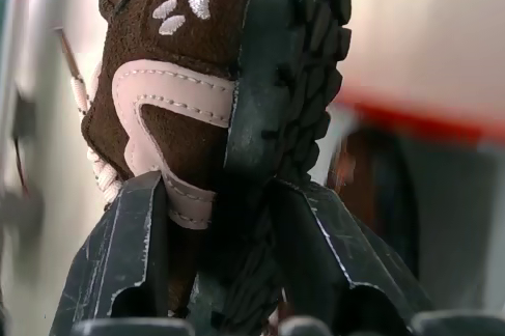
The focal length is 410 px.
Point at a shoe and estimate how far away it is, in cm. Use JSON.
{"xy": [217, 83], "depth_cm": 8.8}
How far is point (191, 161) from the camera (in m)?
0.095
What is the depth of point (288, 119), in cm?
9.0
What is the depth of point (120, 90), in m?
0.103
